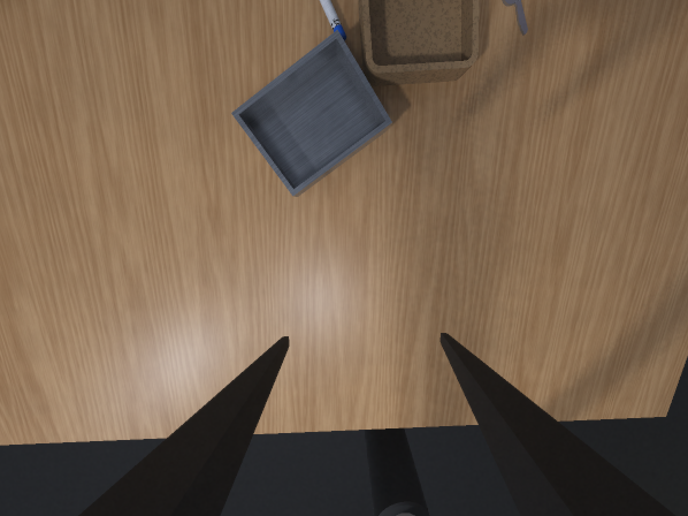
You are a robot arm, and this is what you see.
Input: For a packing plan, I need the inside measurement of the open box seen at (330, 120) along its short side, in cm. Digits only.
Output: 8.4
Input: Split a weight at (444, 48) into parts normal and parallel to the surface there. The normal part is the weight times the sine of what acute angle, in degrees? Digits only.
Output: 90
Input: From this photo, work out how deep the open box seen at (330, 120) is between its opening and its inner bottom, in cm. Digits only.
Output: 3.1
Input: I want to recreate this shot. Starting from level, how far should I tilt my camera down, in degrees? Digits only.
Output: 79
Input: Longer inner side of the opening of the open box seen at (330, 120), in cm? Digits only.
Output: 11.6
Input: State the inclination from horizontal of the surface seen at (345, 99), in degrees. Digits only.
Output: 0
